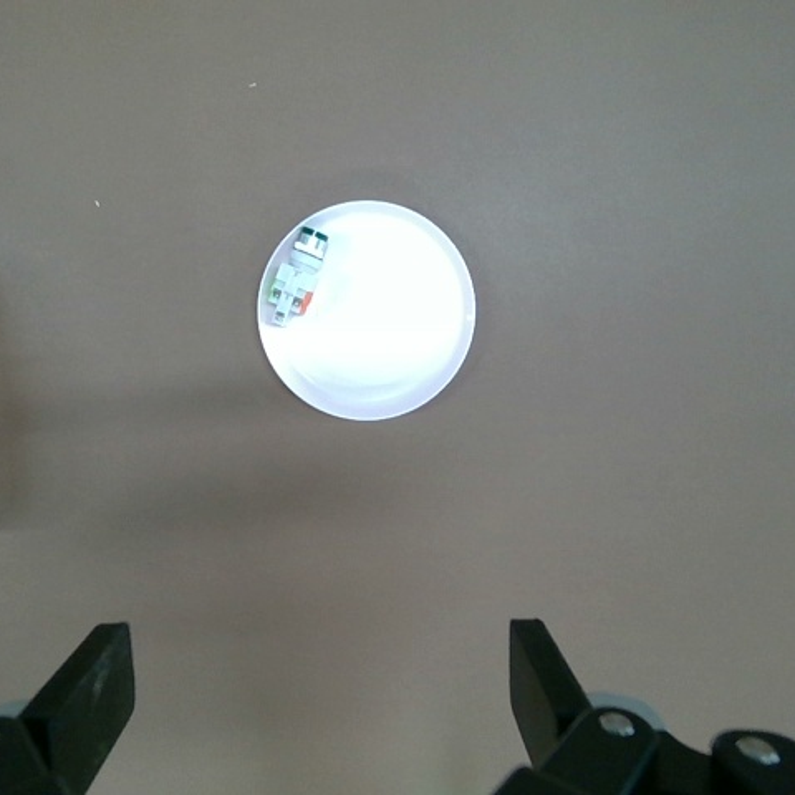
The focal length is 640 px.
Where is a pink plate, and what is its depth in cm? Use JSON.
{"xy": [383, 332], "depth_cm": 56.1}
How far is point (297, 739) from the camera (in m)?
0.628
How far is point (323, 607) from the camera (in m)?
0.605
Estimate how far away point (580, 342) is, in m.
0.560
